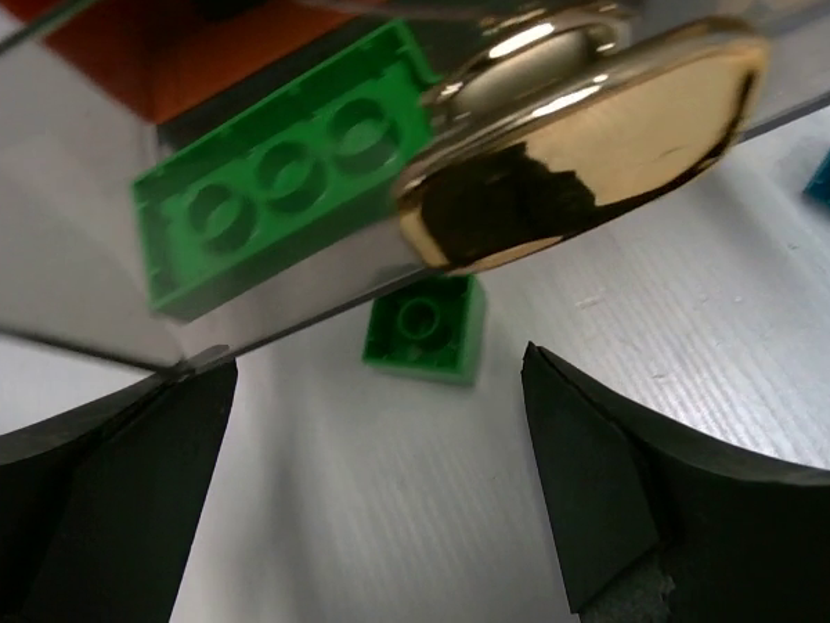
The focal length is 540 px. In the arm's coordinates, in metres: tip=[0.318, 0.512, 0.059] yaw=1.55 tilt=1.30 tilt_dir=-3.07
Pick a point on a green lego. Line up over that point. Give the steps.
Green lego: at (425, 326)
Where the gripper would land: (415, 388)
Offset right in the picture: about 0.007 m
Offset up in the picture: about 0.018 m
Picture right, in the arm's axes = (cos(yaw), sin(yaw)) = (cos(1.55), sin(1.55)) = (0.021, 1.000)
Picture up, in the arm's axes = (-sin(yaw), cos(yaw)) = (-1.000, 0.021)
Move = offset right * picture right + offset up * picture up = 0.007 * (0.021, 1.000) + 0.018 * (-1.000, 0.021) = (-0.018, 0.007) m
Goal = tip + move = (0.318, 0.512) + (-0.018, 0.007) = (0.300, 0.519) m
Length of the move = sqrt((-0.018)^2 + 0.007^2) = 0.019 m
Lined up before the move (within 0.02 m)? 0.019 < 0.02, so yes
